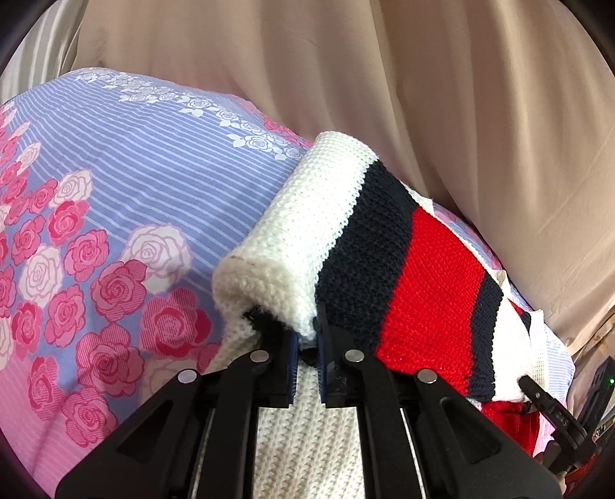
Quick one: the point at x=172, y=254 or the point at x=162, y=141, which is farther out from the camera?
point at x=162, y=141

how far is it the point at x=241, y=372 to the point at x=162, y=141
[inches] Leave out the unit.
9.4

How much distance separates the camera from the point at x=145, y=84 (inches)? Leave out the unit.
10.1

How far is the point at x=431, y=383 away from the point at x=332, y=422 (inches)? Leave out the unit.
2.1

